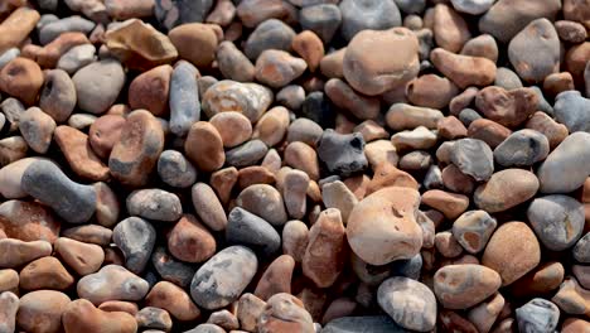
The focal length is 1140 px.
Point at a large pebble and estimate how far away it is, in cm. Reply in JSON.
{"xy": [386, 226], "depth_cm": 66.8}
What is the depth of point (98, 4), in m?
0.818
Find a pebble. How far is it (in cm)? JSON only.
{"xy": [375, 56], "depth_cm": 75.7}
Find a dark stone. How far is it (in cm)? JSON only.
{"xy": [251, 232], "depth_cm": 70.2}
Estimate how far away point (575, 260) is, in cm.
70.1
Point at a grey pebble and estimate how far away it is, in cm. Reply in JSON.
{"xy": [183, 99], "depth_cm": 74.7}
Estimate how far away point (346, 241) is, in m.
0.693
